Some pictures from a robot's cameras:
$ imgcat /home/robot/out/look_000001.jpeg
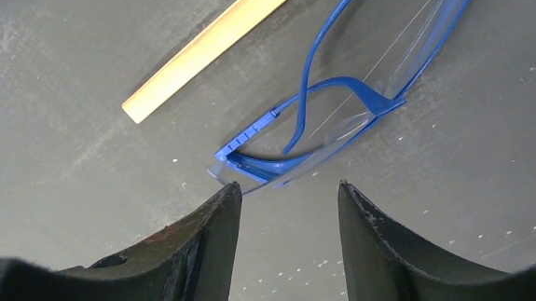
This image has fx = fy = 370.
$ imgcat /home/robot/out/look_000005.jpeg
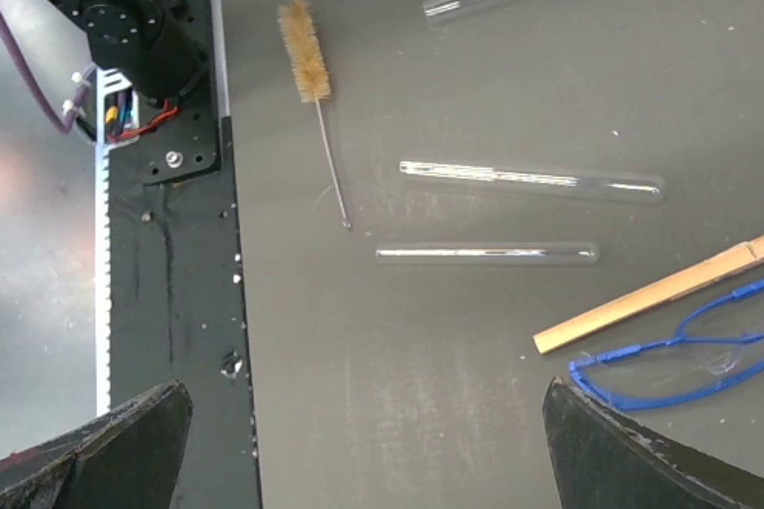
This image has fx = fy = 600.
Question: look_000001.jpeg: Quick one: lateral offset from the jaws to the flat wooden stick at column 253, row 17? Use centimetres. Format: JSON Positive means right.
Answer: {"right_cm": -1.4}

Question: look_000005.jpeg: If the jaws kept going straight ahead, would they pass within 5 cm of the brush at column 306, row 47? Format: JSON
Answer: {"estimate": false}

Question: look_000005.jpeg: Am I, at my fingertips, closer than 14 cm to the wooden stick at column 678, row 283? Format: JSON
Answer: {"estimate": false}

